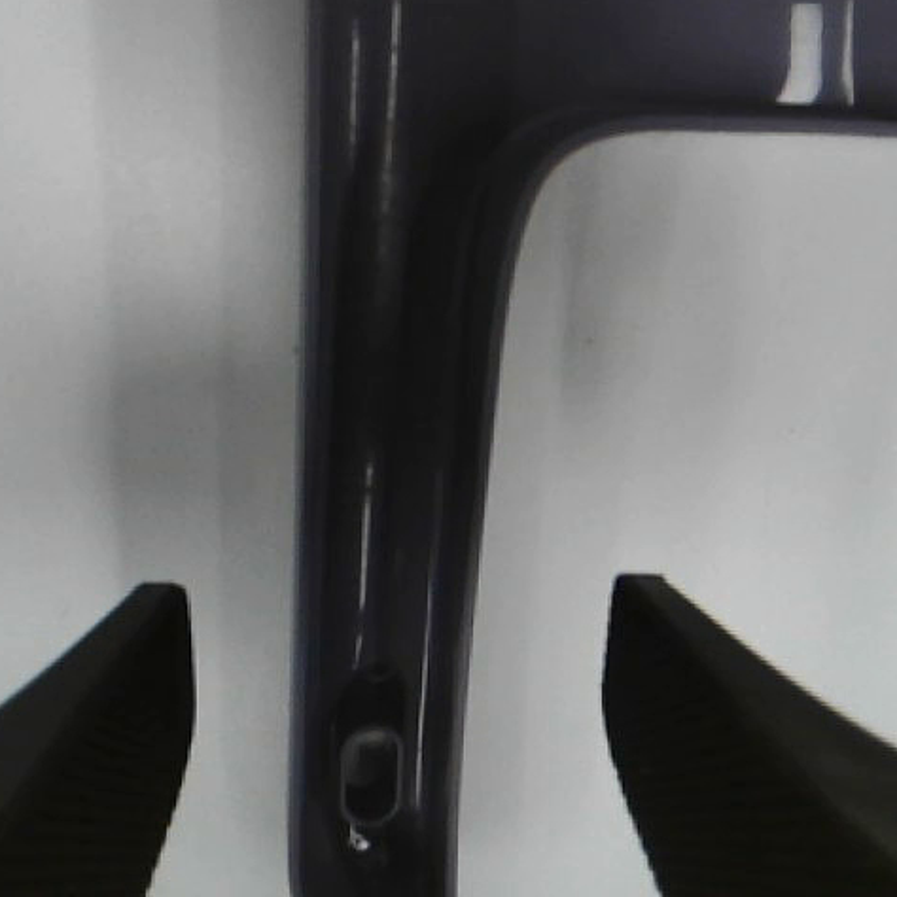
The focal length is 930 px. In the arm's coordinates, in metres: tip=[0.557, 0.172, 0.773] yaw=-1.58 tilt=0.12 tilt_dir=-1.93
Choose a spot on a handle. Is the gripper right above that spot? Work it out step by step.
Handle: pixel (386, 460)
Spot straight below the gripper: (360, 477)
Error right in the picture ≈ 0.004 m
Error up in the picture ≈ 0.003 m
Picture right, in the arm's axes = (cos(yaw), sin(yaw)) = (cos(-1.58), sin(-1.58)) = (-0.009, -1.000)
Picture up, in the arm's axes = (-sin(yaw), cos(yaw)) = (1.000, -0.009)
Move = error right * picture right + error up * picture up = 0.004 * (-0.009, -1.000) + 0.003 * (1.000, -0.009) = (0.003, -0.004) m
New position = tip + move = (0.557, 0.172) + (0.003, -0.004) = (0.560, 0.168) m
Length of the move = sqrt(0.003^2 + (-0.004)^2) = 0.005 m
Lined up (within 0.02 m)? 0.005 < 0.02, so yes
